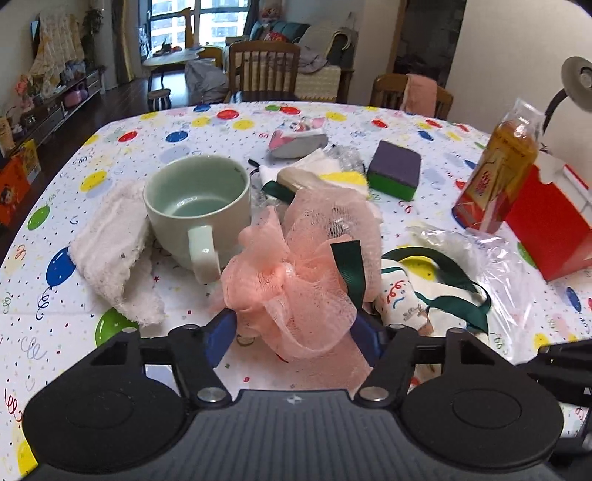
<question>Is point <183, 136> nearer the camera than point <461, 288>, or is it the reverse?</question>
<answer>Point <461, 288></answer>
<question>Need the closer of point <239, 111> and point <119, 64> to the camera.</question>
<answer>Point <239, 111></answer>
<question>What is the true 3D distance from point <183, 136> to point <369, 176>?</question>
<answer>29.5 cm</answer>
